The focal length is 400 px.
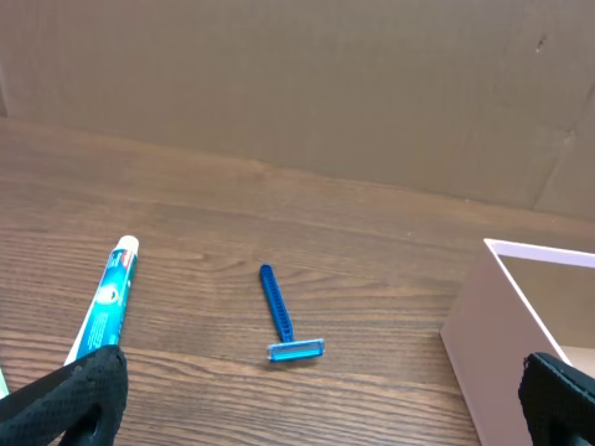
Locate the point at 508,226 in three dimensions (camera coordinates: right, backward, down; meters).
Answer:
(0.306, -0.560, 0.004)

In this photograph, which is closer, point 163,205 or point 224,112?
point 163,205

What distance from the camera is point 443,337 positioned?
34.7 centimetres

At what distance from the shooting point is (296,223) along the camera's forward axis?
0.481m

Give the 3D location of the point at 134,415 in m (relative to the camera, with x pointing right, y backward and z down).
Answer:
(-0.100, -0.255, 0.119)

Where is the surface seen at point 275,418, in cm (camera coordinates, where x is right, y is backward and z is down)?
(-1.4, -26.5, 12.8)

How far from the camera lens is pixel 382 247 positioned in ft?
1.525

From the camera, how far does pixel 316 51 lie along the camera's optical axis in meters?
0.532

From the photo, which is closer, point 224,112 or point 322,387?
point 322,387

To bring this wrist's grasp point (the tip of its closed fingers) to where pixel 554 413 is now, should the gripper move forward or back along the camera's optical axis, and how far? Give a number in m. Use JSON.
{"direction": "back", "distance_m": 0.017}

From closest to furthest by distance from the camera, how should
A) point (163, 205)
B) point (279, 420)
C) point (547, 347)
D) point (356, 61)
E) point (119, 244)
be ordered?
point (547, 347) → point (279, 420) → point (119, 244) → point (163, 205) → point (356, 61)

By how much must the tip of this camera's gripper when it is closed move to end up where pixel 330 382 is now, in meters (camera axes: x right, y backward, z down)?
(0.018, -0.200, 0.083)

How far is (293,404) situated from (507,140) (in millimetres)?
498

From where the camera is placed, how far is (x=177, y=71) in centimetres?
56.0

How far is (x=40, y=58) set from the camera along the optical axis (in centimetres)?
56.7

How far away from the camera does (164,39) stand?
0.539 meters

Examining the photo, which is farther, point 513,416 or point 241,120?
point 241,120

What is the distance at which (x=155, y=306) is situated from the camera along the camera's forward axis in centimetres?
33.6

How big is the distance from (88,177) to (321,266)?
0.304 meters

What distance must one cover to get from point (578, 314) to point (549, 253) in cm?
8.0

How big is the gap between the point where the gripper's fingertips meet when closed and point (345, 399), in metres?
0.211

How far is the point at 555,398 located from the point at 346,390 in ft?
0.753

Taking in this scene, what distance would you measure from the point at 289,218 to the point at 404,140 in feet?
0.738

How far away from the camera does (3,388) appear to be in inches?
9.97

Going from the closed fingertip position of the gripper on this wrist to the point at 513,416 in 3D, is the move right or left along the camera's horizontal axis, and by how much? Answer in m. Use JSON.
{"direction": "right", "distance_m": 0.125}

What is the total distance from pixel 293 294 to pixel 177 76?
0.365 meters

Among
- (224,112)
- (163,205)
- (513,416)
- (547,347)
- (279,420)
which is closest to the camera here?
(547,347)
